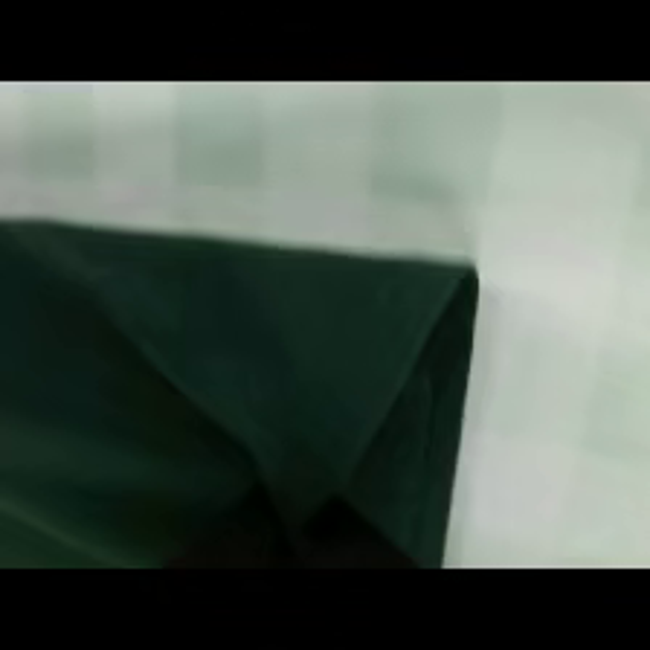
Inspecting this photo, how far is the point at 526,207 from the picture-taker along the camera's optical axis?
0.209 meters

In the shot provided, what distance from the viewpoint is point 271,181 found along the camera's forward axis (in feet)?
0.814

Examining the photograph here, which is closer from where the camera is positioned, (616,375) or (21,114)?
(616,375)

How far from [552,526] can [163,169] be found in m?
0.200

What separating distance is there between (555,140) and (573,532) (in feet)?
0.432

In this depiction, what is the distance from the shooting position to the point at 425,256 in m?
0.230

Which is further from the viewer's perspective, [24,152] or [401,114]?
[24,152]

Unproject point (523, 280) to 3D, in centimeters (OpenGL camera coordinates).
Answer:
(7.8, 2.6, -21.6)

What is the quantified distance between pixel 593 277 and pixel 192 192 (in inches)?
5.93

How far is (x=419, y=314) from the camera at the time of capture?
229mm

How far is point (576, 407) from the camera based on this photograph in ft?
0.720

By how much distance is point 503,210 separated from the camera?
213 mm

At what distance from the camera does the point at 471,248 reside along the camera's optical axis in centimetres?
22.0

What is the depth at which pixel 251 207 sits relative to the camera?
0.255m

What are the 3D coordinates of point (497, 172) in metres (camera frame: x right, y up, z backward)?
(0.068, 0.059, -0.210)

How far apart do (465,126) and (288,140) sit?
64mm

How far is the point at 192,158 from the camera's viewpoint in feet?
0.857

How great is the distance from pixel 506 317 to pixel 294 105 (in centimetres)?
10.4

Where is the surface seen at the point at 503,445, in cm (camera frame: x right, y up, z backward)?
(7.8, -3.0, -23.5)

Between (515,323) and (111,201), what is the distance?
0.569 feet

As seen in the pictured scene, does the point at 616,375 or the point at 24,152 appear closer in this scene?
the point at 616,375
